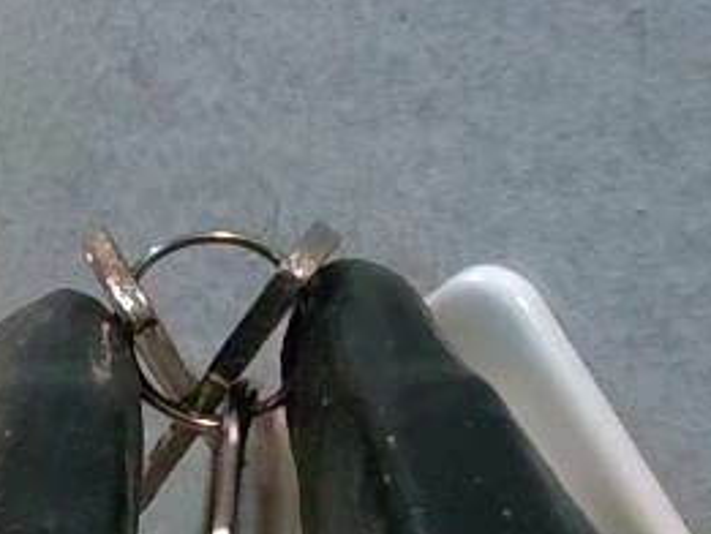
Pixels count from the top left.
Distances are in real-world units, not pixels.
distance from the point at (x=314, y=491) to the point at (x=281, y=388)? 2.2 cm
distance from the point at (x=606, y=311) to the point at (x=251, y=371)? 4.1 cm
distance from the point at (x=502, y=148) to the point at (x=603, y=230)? 1.2 cm
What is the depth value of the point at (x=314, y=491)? 9.6 cm
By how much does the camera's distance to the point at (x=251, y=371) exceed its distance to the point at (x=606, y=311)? 2.3 cm
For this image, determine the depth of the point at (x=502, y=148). 10.4 cm
